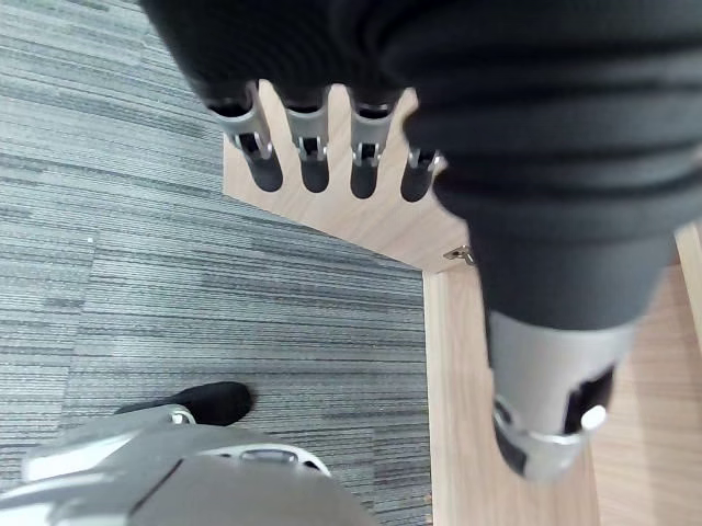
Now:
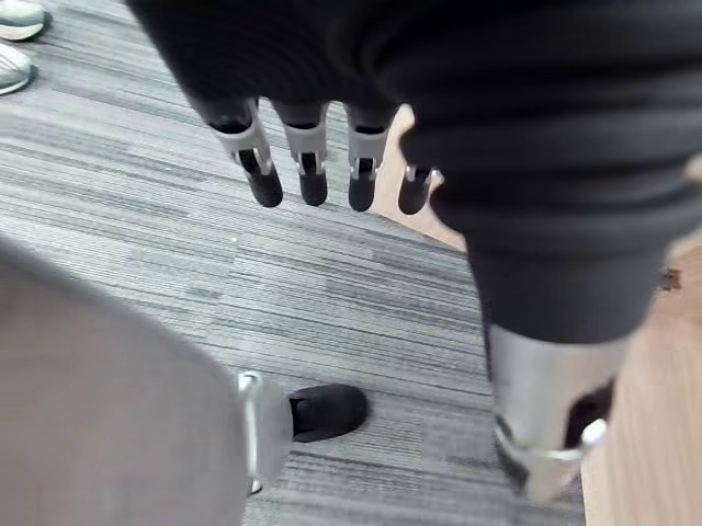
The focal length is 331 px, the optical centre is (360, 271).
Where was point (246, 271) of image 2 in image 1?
[109, 273]
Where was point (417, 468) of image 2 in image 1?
[296, 429]
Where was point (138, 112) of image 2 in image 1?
out of view
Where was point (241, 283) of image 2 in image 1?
[105, 287]
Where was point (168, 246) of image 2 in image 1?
[13, 254]
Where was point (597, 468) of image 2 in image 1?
[439, 405]
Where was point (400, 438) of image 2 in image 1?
[282, 408]
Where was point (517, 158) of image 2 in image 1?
on the gripper
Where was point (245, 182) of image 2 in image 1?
[95, 169]
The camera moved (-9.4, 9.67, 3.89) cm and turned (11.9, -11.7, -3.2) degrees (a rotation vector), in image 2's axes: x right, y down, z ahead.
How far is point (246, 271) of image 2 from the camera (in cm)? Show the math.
In image 1: (109, 273)
Lens distortion: small
Without the rotation = (109, 273) rotated by (-11.9, 11.7, 3.2) degrees = (198, 328)
Disparity in y = 328 - 271 = 57 px
Pixels from centre = 328 - 271 = 57 px
Depth = (focal length * move down - pixels from centre * move ahead) / disparity = (331 * 9.67 - 57 * 3.89) / 57 = (3200.77 - 221.73) / 57 = 2979.04 / 57 = 52.3 cm
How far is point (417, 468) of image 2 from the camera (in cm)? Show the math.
In image 1: (296, 429)
Lens distortion: small
Without the rotation = (296, 429) rotated by (-11.9, 11.7, 3.2) degrees = (349, 517)
Disparity in x = 349 - 417 = -68 px
Pixels from centre = 349 - 360 = -11 px
Depth = (focal length * move right - pixels from centre * move ahead) / disparity = (331 * (-9.4) - (-11) * 3.89) / (-68) = (-3111.4 - (-42.79)) / (-68) = -3068.61 / (-68) = 45.1 cm
